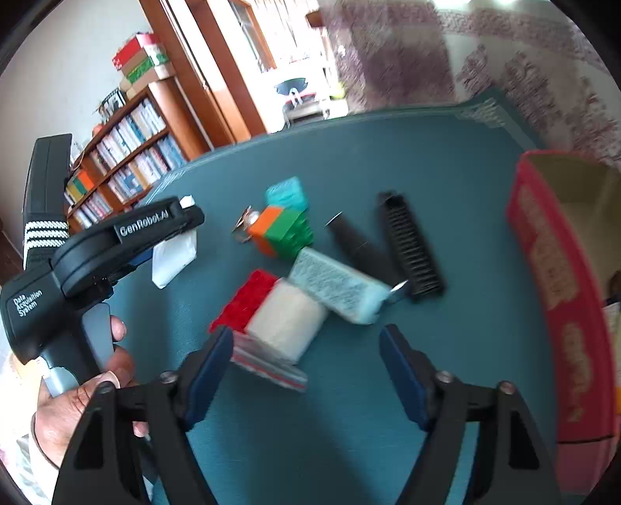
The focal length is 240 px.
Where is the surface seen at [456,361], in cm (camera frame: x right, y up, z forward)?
(8.6, -6.3, 11.2)

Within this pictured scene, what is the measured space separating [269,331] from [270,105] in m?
2.896

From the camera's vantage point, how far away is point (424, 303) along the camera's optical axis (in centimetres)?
14.2

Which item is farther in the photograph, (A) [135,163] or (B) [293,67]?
(B) [293,67]

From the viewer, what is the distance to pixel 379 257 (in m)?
0.155

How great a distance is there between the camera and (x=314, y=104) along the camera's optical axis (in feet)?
8.962

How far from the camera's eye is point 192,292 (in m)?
0.216

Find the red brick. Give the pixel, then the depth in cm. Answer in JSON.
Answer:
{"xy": [243, 301], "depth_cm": 16.2}

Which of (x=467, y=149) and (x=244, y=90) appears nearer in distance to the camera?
(x=467, y=149)

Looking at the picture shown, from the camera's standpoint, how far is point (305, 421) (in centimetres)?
11.7

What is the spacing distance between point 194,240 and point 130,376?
4.55 inches

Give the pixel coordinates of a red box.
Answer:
(546, 279)

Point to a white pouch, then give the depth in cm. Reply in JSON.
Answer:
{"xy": [285, 324], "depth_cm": 12.6}

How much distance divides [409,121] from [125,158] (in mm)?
1467

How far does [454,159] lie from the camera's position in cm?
22.4

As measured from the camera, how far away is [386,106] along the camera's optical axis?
36.9 cm

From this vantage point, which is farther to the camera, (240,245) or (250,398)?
(240,245)

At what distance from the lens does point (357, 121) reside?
35.0 cm

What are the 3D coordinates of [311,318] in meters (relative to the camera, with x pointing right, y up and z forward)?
(0.001, -0.037, 0.132)

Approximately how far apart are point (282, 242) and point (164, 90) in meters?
1.254
